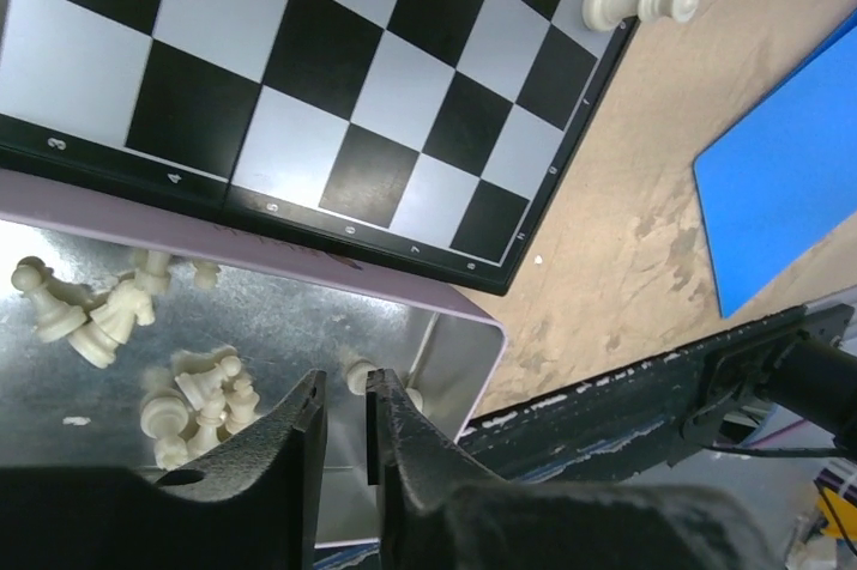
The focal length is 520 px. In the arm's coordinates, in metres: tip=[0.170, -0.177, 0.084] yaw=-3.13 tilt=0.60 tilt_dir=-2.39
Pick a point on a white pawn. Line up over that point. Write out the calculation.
White pawn: pixel (61, 317)
Where the gripper would land: (279, 286)
Gap right in the image ~ -0.075 m
Gap up in the image ~ 0.007 m (measured in the arm's xy plane; from this camera angle, the point appears below the landing spot)
Image right, in the arm's axes = (cos(yaw), sin(yaw)) = (cos(-3.13), sin(-3.13)) = (-1.000, -0.012)
Image up, in the arm's axes = (-sin(yaw), cos(yaw)) = (0.012, -1.000)
Move = gap right * image right + gap up * image up = -0.075 * (-1.000, -0.012) + 0.007 * (0.012, -1.000) = (0.075, -0.006) m
Goal = tip + move = (0.170, -0.177) + (0.075, -0.006) = (0.245, -0.183) m
Distance to move = sqrt(0.075**2 + (-0.006)**2) = 0.075 m
Lined up already (within 0.02 m)? 0.075 >= 0.02, so no
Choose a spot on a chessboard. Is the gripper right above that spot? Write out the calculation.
Chessboard: pixel (357, 128)
Where the gripper would land: (279, 286)
Gap right in the image ~ 0.028 m
Gap up in the image ~ 0.061 m
Image right, in the arm's axes = (cos(yaw), sin(yaw)) = (cos(-3.13), sin(-3.13)) = (-1.000, -0.012)
Image up, in the arm's axes = (-sin(yaw), cos(yaw)) = (0.012, -1.000)
Move = gap right * image right + gap up * image up = 0.028 * (-1.000, -0.012) + 0.061 * (0.012, -1.000) = (-0.027, -0.061) m
Goal = tip + move = (0.170, -0.177) + (-0.027, -0.061) = (0.143, -0.238) m
Distance to move = sqrt((-0.027)**2 + (-0.061)**2) = 0.067 m
Lined up (within 0.02 m)? 0.067 >= 0.02, so no
